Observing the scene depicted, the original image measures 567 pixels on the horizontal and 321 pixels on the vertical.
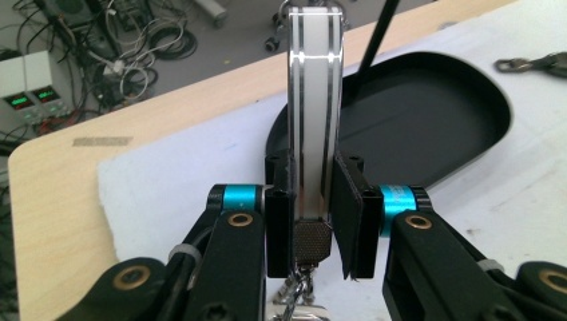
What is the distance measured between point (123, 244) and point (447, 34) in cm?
51.3

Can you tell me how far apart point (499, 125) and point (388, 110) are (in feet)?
0.411

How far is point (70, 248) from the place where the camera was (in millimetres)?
275

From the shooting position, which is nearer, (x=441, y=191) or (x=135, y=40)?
(x=441, y=191)

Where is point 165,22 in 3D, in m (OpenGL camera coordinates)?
(-0.574, 0.674, -1.410)

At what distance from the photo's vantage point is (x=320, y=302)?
0.792 ft

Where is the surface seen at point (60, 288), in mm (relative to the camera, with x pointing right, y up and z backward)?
(-198, -115, -256)

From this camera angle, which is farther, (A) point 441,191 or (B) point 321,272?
(A) point 441,191

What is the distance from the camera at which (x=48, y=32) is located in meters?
1.407

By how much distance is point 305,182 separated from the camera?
0.097 meters

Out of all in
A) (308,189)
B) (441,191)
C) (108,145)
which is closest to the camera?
(308,189)

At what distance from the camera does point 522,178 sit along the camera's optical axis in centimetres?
31.1

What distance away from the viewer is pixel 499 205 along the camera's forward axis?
0.963ft

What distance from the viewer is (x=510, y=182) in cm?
30.8

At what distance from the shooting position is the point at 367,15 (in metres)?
1.512

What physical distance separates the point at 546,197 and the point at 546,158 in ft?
0.176

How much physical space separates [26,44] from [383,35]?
69.09 inches
